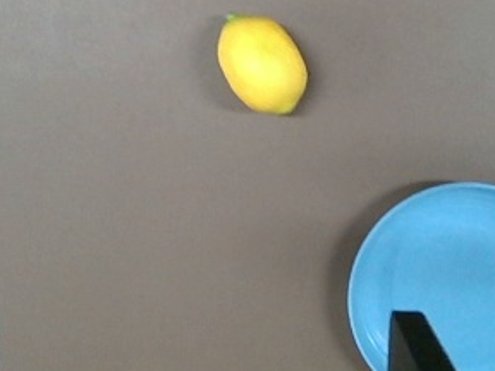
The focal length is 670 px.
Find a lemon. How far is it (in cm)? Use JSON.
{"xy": [262, 62], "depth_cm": 51.9}
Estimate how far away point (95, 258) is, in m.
0.59
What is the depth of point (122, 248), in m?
0.59
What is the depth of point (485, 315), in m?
0.58
